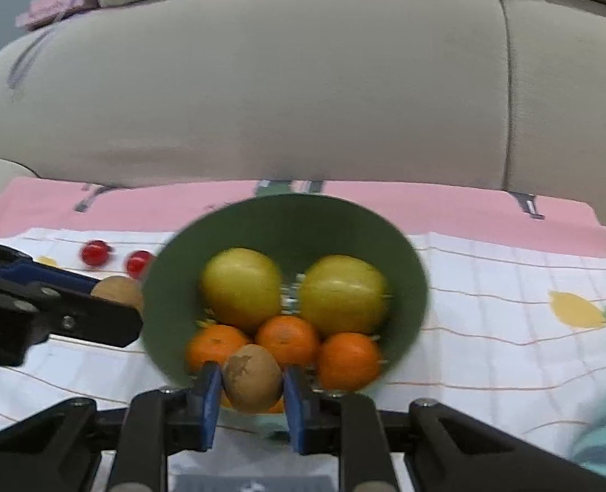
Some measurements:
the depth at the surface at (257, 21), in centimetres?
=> approximately 48.7 centimetres
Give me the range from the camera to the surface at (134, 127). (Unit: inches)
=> approximately 22.1 inches
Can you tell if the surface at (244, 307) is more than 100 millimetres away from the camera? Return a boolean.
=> true
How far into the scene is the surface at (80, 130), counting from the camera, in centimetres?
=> approximately 58.3 centimetres
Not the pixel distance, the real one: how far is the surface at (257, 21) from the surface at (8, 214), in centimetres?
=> approximately 48.4 centimetres
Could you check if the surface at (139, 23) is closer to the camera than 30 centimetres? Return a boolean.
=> false
